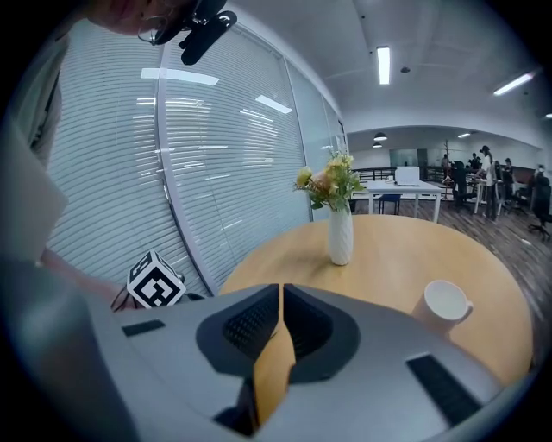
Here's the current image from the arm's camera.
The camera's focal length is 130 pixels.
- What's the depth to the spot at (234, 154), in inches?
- 23.5 inches
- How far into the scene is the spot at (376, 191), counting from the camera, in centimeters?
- 145.4 centimeters
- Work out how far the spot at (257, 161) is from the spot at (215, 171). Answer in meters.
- 0.281 meters
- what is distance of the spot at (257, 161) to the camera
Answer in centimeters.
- 72.4 centimeters
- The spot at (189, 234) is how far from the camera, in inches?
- 17.2 inches
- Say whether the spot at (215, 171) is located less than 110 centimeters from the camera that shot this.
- yes
